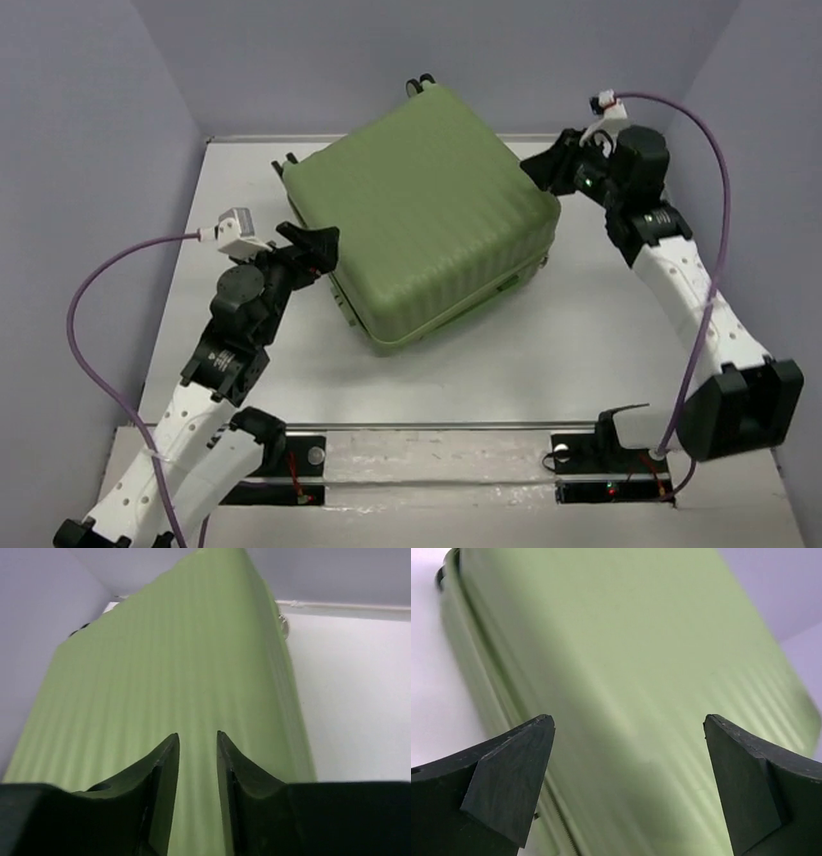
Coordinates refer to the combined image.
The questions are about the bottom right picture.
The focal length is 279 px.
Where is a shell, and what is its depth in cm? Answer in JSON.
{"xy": [624, 644], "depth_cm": 23.2}
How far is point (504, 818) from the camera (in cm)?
9.7
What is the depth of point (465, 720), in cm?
33.3
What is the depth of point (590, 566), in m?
0.26
